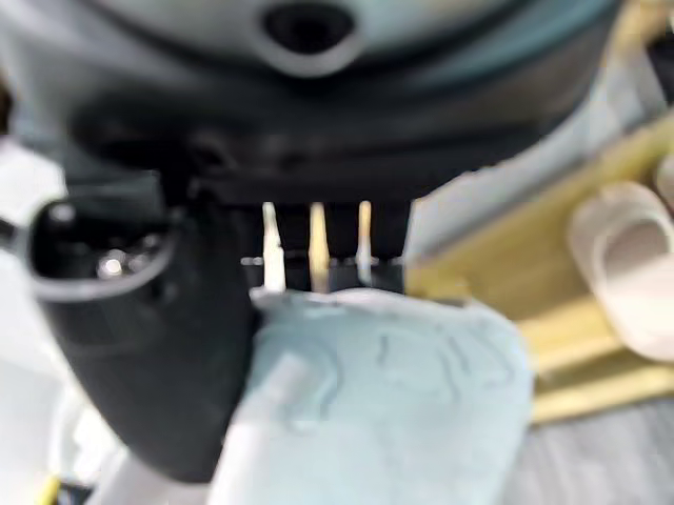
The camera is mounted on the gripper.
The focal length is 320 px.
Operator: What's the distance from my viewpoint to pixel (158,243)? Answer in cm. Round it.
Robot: Around 6cm
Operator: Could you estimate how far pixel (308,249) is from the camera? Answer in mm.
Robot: Around 123mm
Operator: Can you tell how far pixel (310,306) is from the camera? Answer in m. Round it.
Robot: Around 0.09m
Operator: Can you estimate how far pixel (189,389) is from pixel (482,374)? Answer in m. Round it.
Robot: Around 0.07m
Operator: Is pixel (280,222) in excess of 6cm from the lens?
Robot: Yes
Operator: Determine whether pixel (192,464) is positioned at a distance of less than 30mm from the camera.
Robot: No
